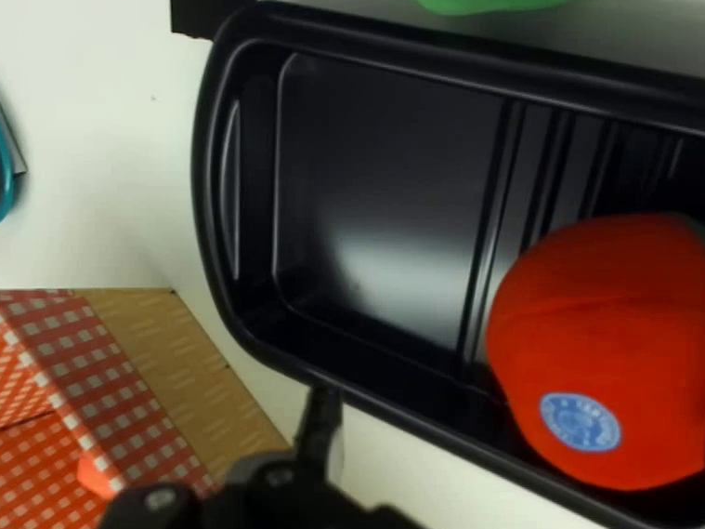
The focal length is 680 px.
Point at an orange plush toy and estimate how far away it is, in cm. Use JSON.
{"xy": [613, 335], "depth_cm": 16.5}
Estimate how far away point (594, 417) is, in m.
0.174
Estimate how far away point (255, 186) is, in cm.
30.0
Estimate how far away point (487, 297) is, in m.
0.271
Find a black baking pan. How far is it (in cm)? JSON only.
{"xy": [407, 146], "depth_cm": 26.5}
